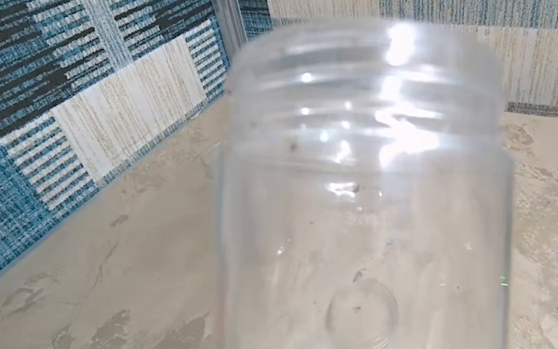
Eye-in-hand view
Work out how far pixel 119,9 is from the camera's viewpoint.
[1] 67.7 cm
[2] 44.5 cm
1
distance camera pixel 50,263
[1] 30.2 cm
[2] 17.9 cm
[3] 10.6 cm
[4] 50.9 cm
4
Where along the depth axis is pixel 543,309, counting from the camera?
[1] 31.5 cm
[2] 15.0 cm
1
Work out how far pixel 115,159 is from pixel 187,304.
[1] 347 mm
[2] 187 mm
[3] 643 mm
1
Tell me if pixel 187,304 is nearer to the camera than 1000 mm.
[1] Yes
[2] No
1
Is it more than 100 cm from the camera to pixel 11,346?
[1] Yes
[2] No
2
